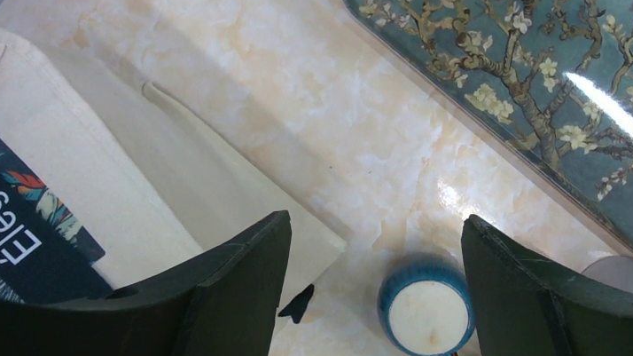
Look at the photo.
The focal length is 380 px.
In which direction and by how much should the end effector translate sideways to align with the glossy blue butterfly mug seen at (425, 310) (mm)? right 42 mm
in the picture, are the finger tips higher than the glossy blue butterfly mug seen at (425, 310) yes
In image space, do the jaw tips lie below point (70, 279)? no
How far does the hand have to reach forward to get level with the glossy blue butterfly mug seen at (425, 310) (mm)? 34 mm
